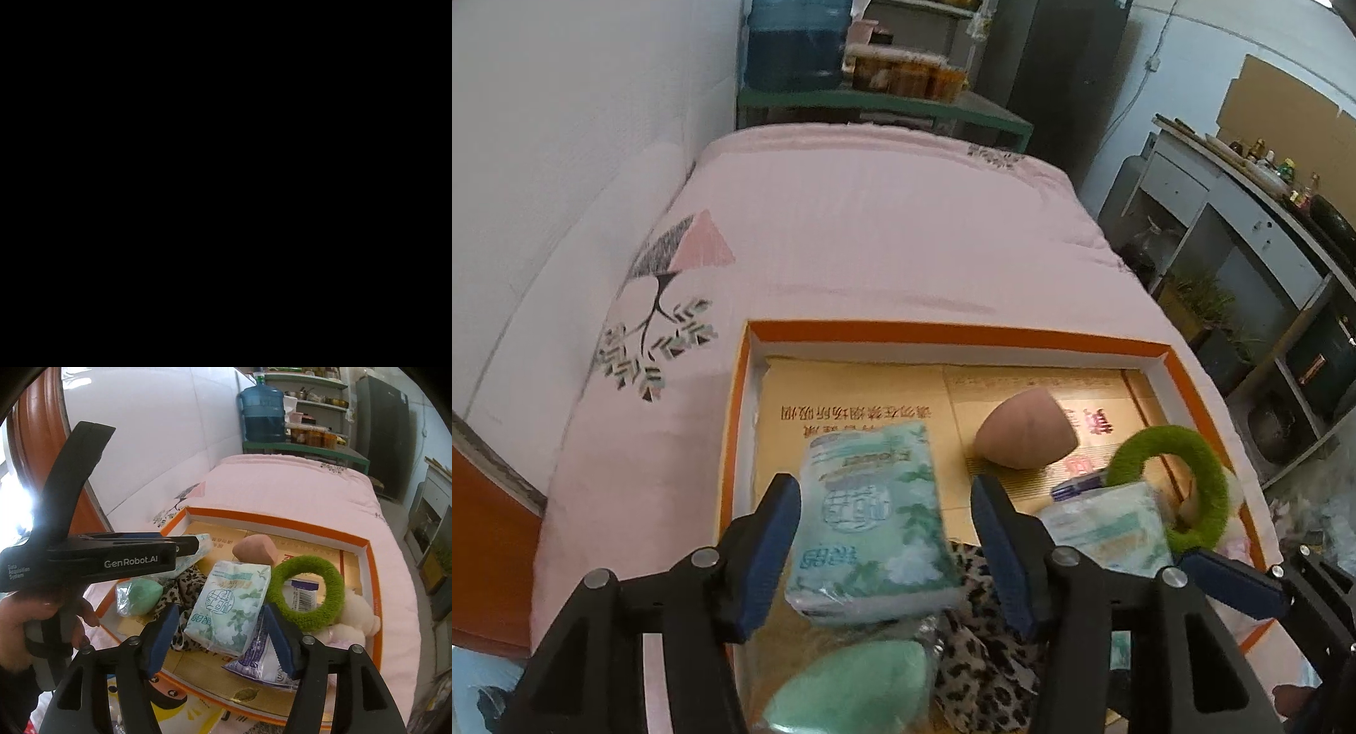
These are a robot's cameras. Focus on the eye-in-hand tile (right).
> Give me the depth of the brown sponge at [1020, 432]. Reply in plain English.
By my estimate, the brown sponge at [1020, 432] is 17.2 centimeters from the camera.
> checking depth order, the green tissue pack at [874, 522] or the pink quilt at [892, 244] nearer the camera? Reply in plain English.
Between the green tissue pack at [874, 522] and the pink quilt at [892, 244], the lens is nearest to the green tissue pack.
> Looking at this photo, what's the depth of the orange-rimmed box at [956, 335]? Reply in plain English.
From the lens, the orange-rimmed box at [956, 335] is about 21.3 centimeters away.
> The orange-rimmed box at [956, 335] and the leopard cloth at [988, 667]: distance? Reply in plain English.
The leopard cloth at [988, 667] lies at a distance from the orange-rimmed box at [956, 335] of about 16.4 centimeters.
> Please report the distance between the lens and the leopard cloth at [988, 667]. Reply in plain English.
The leopard cloth at [988, 667] is at a depth of 10.6 centimeters.
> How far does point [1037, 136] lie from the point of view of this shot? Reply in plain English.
From the lens, point [1037, 136] is about 181.9 centimeters away.
